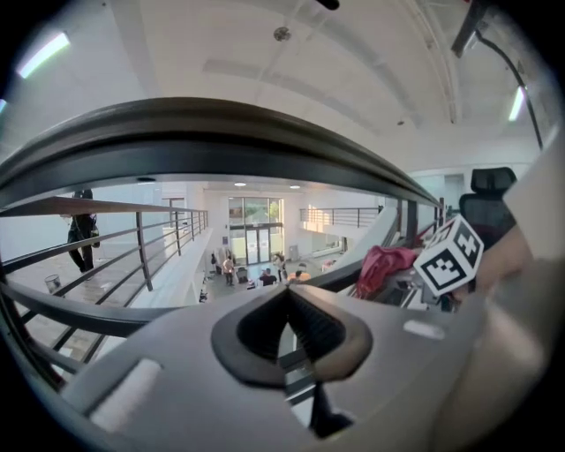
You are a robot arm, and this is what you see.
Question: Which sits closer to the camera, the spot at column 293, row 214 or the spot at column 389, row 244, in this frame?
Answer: spot at column 389, row 244

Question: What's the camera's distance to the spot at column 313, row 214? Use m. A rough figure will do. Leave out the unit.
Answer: 7.4

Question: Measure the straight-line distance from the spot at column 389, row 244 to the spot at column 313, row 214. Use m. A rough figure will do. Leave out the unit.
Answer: 4.6

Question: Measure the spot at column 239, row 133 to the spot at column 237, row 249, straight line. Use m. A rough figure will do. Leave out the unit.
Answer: 7.7

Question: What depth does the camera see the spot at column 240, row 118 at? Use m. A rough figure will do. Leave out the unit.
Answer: 0.1

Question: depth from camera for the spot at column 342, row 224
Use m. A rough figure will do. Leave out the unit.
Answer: 5.6

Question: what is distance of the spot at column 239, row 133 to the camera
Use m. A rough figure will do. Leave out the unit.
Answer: 0.1

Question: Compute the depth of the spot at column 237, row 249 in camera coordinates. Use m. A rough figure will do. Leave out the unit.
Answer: 7.1

